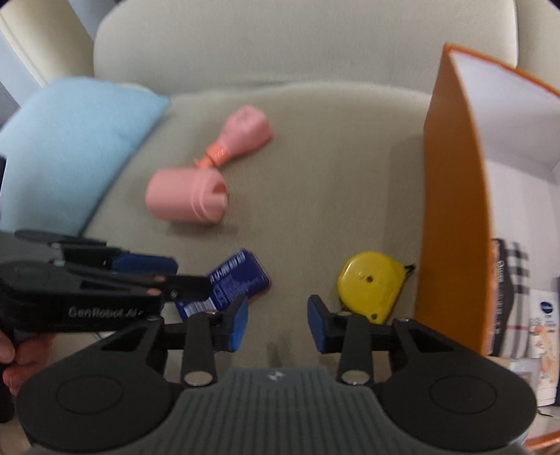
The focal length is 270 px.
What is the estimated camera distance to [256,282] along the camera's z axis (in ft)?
0.707

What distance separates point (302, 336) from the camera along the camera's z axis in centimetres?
20.3

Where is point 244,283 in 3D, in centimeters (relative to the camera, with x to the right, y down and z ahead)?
(-2.9, 4.6, 21.5)

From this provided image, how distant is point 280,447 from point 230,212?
23.6cm

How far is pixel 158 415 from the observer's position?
0.133 feet

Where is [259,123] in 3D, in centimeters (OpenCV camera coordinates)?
(-2.3, -11.5, 27.5)

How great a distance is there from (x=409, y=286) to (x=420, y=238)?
0.153 feet

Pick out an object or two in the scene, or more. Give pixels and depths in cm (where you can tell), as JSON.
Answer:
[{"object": "light blue cushion", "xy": [71, 147]}, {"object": "yellow tape measure", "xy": [368, 283], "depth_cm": 19.6}, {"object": "orange box", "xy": [454, 211]}]

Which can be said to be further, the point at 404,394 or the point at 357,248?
the point at 357,248

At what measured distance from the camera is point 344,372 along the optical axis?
0.193ft

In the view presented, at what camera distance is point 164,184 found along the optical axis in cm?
24.0

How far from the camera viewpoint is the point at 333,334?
0.303 feet

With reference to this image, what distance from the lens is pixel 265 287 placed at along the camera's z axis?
0.718 ft

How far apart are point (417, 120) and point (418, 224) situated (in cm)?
14.0

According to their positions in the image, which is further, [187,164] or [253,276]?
[187,164]

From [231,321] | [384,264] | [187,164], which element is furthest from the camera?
[187,164]

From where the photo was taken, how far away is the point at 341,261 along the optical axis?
0.722 feet
